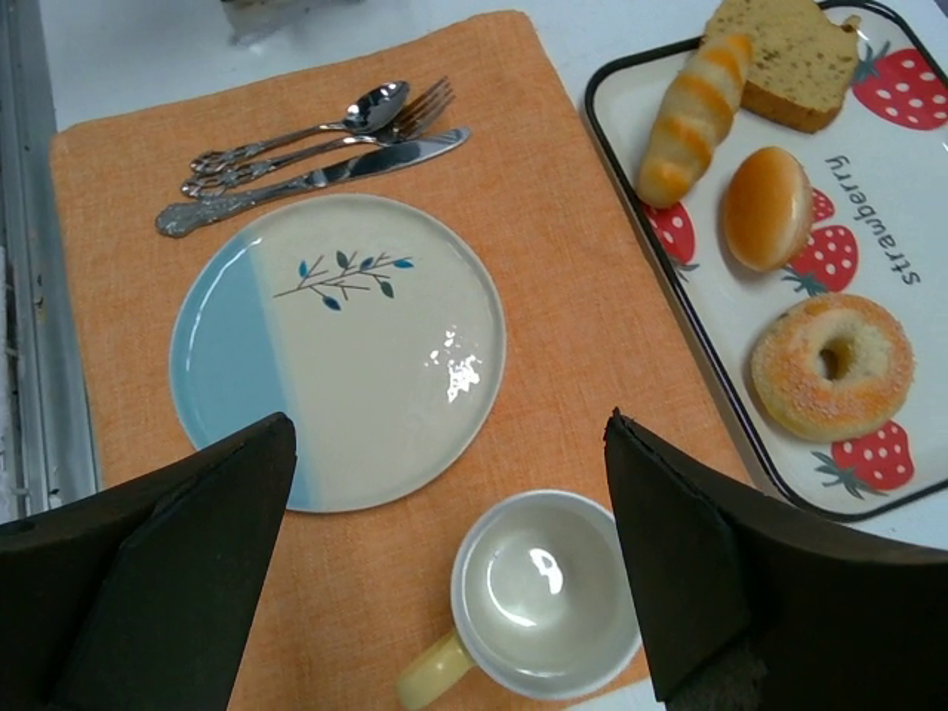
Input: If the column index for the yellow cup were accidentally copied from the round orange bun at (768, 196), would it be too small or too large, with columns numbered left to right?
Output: too large
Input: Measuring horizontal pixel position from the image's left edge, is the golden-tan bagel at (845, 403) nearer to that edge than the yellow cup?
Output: no
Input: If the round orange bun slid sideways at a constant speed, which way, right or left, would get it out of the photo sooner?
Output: right
